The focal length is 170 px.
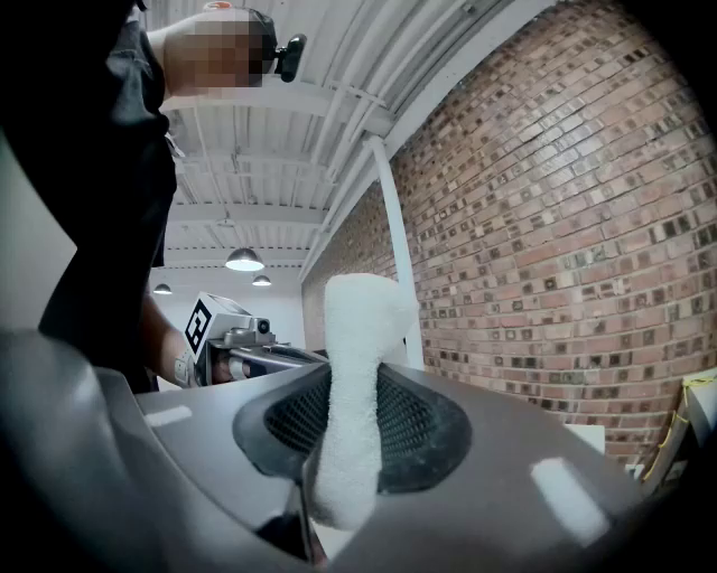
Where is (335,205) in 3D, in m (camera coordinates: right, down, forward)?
(-0.290, -0.980, 2.052)

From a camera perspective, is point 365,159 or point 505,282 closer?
point 505,282

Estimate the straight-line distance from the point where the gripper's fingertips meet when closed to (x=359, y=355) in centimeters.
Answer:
1.3

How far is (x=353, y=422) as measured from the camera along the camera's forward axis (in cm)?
8.7

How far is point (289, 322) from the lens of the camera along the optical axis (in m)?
4.558

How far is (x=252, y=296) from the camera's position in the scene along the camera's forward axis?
13.879ft

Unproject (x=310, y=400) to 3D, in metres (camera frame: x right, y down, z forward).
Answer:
(-0.025, 0.063, 0.076)

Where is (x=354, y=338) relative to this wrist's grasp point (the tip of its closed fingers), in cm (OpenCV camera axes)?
(0.5, -1.7, -0.5)

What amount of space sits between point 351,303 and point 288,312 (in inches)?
196.98

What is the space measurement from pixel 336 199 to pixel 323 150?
23.60 inches

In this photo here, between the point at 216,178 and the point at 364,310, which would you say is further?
the point at 216,178

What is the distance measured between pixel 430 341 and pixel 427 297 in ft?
0.929

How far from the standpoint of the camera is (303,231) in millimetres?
3360

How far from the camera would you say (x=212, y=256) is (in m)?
3.115

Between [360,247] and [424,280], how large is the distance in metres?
0.923

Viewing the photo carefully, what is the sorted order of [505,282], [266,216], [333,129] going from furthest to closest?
[266,216] > [333,129] > [505,282]

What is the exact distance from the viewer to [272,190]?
6.725ft

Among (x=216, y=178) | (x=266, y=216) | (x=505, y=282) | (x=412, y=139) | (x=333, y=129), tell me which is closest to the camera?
(x=505, y=282)

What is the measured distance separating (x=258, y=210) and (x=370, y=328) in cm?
280.3

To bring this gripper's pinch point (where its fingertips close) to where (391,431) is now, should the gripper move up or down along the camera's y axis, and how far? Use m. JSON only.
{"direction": "down", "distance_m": 0.033}

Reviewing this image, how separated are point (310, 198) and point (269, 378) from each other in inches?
106.78

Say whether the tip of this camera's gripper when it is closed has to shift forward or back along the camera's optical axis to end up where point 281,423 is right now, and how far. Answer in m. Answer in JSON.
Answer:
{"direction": "back", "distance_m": 0.051}

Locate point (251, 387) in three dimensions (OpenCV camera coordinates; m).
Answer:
(-0.049, 0.050, 0.063)

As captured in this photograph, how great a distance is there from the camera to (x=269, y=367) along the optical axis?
5.03 inches

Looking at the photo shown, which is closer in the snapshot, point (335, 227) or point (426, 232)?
point (426, 232)

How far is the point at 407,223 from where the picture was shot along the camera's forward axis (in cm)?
114.5

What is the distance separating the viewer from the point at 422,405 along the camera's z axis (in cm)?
6.0
